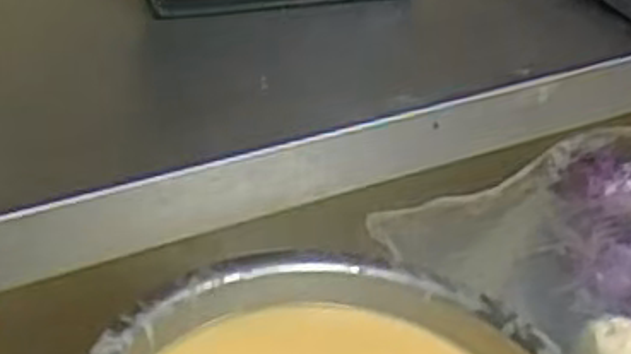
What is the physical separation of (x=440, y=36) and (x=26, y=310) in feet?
1.26

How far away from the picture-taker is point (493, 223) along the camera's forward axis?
36.60 inches

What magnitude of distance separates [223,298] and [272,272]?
0.130 feet

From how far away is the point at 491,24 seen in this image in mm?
641

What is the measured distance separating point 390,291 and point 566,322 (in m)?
0.16

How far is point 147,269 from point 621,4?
412 mm

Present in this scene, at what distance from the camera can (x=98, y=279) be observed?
0.83m

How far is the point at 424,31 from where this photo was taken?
0.63 meters

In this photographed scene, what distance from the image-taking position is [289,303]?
0.72 m

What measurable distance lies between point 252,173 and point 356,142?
0.213 ft

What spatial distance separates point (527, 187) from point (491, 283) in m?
0.18

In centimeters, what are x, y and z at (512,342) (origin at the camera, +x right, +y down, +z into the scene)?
(12.9, 10.9, 71.7)

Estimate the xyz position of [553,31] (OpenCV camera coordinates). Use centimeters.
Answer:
(13.7, -8.4, 64.5)

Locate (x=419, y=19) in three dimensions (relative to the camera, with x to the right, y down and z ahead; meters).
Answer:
(0.059, -0.090, 0.633)

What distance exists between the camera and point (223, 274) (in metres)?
0.72

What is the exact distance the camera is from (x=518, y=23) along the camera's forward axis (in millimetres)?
643

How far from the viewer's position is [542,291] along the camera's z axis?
0.83m

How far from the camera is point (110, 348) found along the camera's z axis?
649 millimetres
